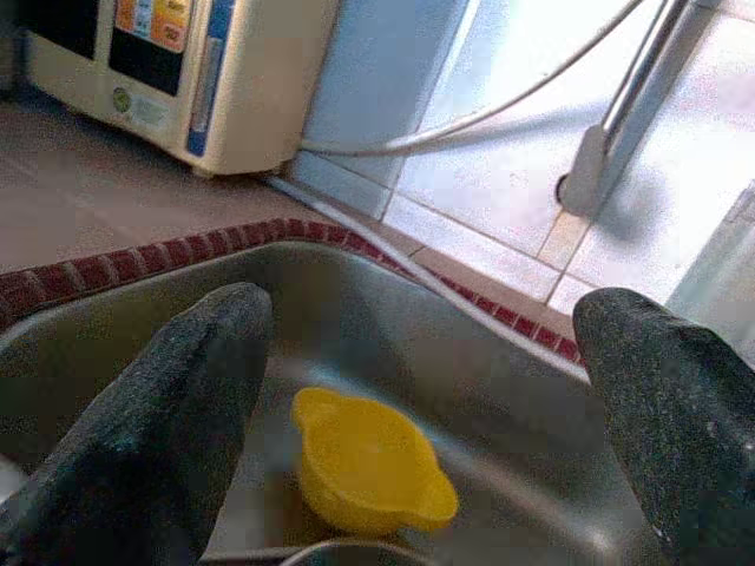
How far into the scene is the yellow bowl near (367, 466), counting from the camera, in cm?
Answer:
33.3 cm
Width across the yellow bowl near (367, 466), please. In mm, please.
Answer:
104 mm
